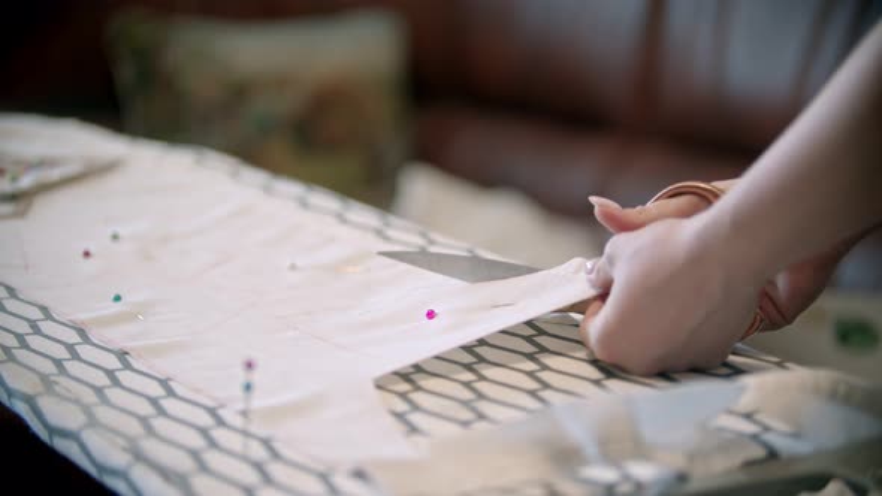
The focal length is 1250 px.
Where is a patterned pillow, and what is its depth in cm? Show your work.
Position in the image: (272, 91)
Edge pixels: (114, 62), (404, 118)
Size in the image = sqrt((404 - 114)^2 + (118 - 62)^2) = 295 px
True size: about 43.0 cm
Depth = focal length * true size / size in the image = 1250 * 43.0 / 295 = 182.2 cm
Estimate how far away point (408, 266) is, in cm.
93.8
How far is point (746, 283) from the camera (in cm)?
75.7
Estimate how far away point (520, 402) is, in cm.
77.8
